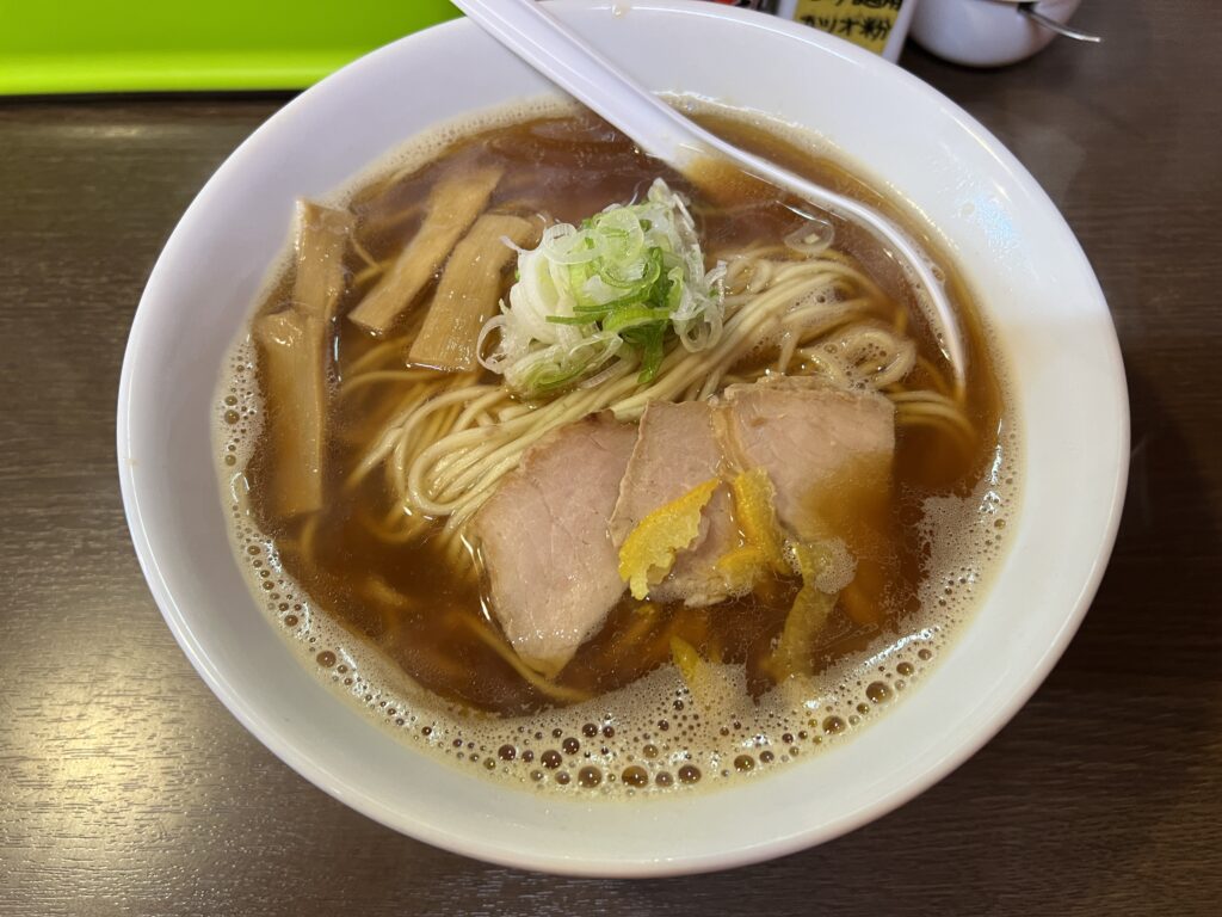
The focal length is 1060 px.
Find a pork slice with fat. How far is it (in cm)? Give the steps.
Pixel: (556, 540)
Edges: (529, 664), (582, 419)
Size in pixels = √((582 − 529)² + (664 − 419)²) = 251 px
Actual size ≈ 5.2 cm
Depth = focal length × actual size / size in pixels = 1060 × 5.2 / 251 = 22.0 cm
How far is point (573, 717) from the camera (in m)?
0.205
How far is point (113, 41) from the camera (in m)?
0.285
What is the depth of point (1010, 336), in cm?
23.6
